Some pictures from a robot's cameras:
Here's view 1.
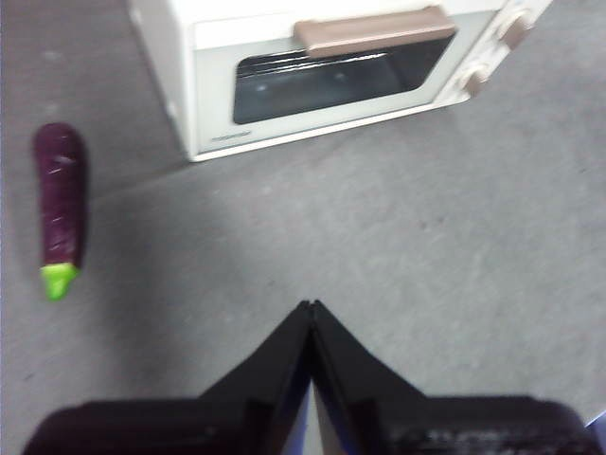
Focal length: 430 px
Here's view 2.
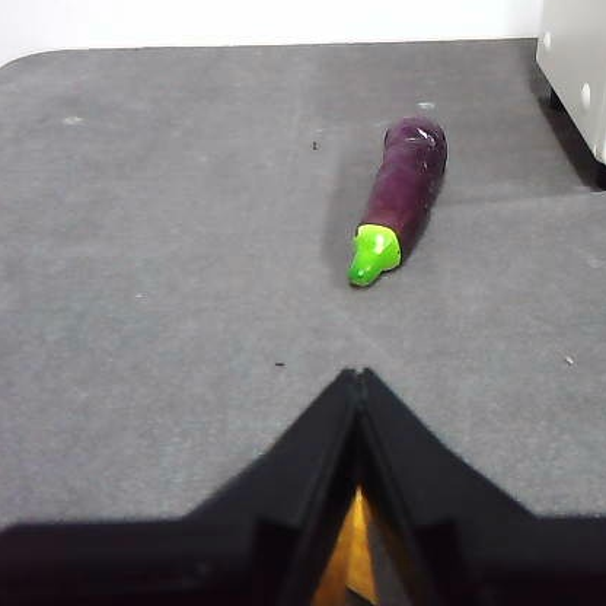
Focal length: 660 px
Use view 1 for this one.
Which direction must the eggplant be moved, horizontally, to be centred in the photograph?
right
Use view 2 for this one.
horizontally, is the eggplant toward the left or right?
right
